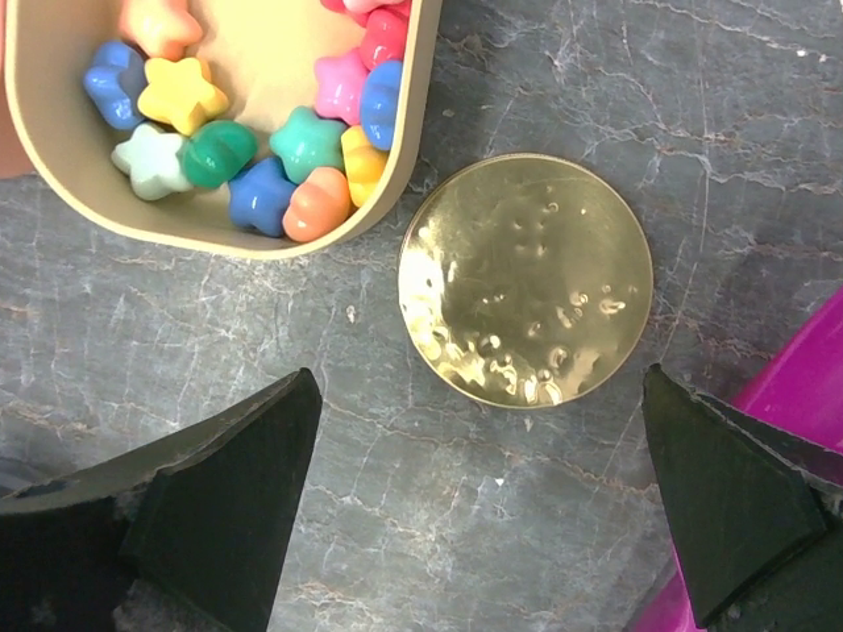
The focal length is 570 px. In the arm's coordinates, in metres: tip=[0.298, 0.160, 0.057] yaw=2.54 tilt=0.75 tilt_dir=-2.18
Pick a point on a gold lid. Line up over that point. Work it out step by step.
Gold lid: pixel (524, 257)
Going straight down, the gripper lands at: (480, 354)
Offset right in the picture ≈ 0.014 m
Offset up in the picture ≈ 0.031 m
Picture right, in the arm's axes = (cos(yaw), sin(yaw)) = (cos(2.54), sin(2.54)) = (-0.824, 0.566)
Picture up, in the arm's axes = (-sin(yaw), cos(yaw)) = (-0.566, -0.824)
Move = offset right × picture right + offset up × picture up = 0.014 × (-0.824, 0.566) + 0.031 × (-0.566, -0.824) = (-0.029, -0.018) m
Target = tip + move = (0.298, 0.160) + (-0.029, -0.018) = (0.269, 0.142) m
Distance to move = √((-0.029)² + (-0.018)²) = 0.034 m
Already lined up (within 0.02 m)? 0.034 ≥ 0.02, so no
